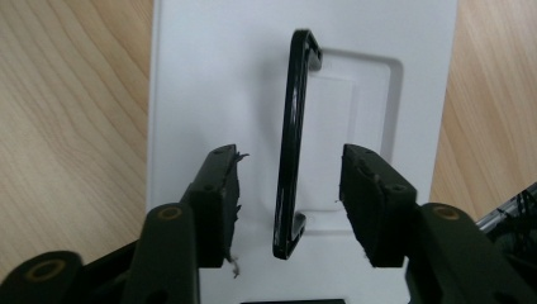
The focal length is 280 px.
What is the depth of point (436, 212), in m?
0.069
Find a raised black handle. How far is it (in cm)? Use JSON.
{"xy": [293, 146], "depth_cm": 12.0}
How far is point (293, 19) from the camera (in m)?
0.150
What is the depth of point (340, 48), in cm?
15.7
